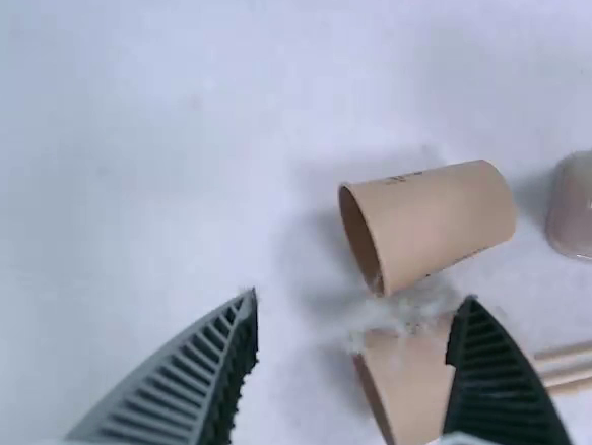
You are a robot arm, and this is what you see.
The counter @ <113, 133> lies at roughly 14 inches from the camera.
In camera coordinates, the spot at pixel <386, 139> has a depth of 13 inches.
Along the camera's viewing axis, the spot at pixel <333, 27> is 14 inches out.
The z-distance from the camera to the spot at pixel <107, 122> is 14 inches.
